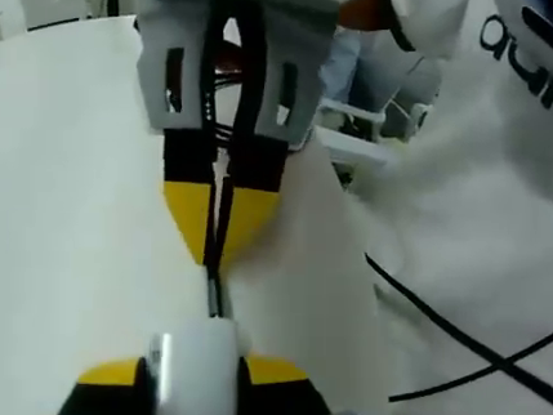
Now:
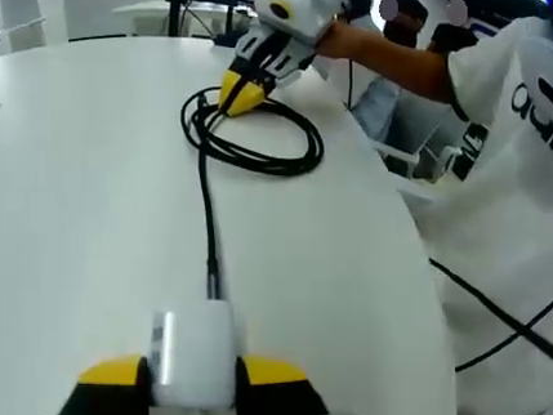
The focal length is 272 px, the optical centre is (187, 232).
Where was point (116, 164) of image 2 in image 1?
[1, 173]
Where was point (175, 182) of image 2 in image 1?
[46, 184]
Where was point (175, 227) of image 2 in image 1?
[35, 235]
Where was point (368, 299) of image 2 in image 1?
[255, 307]
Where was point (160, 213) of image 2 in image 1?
[25, 221]
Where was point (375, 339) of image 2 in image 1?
hidden
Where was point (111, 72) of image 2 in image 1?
[28, 68]
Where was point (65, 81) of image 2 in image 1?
out of view
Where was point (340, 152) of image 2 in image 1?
hidden
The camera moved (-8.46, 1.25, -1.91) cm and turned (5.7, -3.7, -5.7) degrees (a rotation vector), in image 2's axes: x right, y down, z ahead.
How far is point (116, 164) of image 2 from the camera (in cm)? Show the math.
Same point in image 1: (1, 173)
Lens distortion: too large to triangulate
Estimated depth ≈ 23.1 cm
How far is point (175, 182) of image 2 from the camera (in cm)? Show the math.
Same point in image 1: (46, 184)
Lens distortion: too large to triangulate
Estimated depth ≈ 21.8 cm
